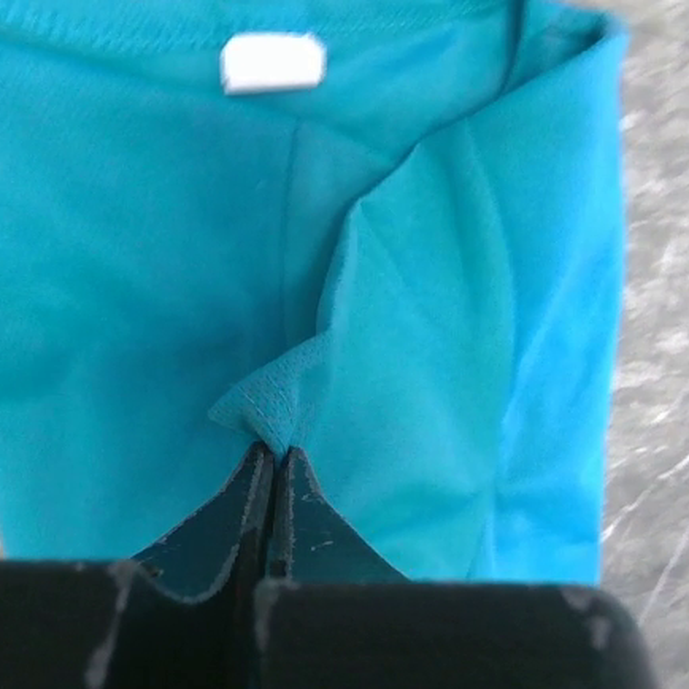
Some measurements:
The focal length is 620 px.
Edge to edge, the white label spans 14 millimeters.
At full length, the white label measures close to 29 millimeters.
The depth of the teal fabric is 190 millimeters.
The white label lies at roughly 165 millimeters from the camera.
